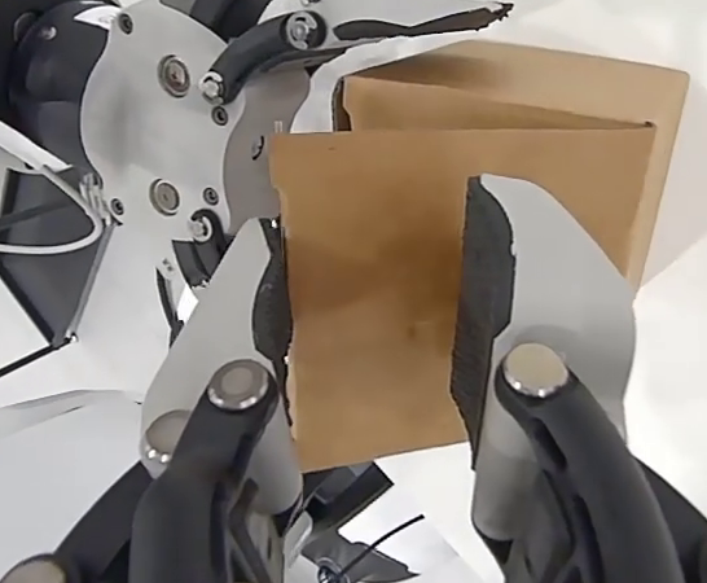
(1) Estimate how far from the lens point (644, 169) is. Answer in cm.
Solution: 13.9 centimetres
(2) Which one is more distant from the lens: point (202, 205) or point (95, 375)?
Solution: point (95, 375)
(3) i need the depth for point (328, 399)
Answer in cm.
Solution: 14.4 centimetres
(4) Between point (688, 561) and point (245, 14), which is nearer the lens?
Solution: point (688, 561)
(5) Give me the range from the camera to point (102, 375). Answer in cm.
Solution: 198.7 centimetres
